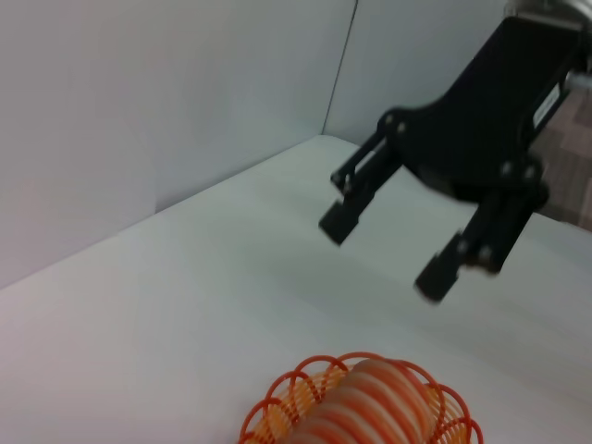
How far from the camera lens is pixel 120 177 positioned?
0.514m

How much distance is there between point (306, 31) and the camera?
0.704 metres

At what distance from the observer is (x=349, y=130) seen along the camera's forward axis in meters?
0.895

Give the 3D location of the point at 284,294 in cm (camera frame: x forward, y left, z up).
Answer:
(51.1, 0.5, -6.4)

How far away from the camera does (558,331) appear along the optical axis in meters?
0.538

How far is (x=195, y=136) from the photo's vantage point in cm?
58.8

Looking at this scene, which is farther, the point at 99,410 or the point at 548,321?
the point at 548,321

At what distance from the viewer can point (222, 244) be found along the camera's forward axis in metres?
0.562

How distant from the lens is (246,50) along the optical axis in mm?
602

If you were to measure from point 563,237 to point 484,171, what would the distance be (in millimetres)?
535

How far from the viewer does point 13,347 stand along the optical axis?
1.335 ft

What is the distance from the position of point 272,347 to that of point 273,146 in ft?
1.218

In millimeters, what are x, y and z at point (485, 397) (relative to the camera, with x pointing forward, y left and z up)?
(445, -153, -135)

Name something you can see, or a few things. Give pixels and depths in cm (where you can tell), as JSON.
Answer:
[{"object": "basket", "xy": [278, 411], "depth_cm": 35.3}, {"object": "bread", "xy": [370, 407]}]

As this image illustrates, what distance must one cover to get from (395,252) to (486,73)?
359 mm

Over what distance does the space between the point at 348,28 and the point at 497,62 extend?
0.592 metres

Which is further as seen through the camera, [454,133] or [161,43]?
[161,43]

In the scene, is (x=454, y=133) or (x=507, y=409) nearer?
(x=454, y=133)
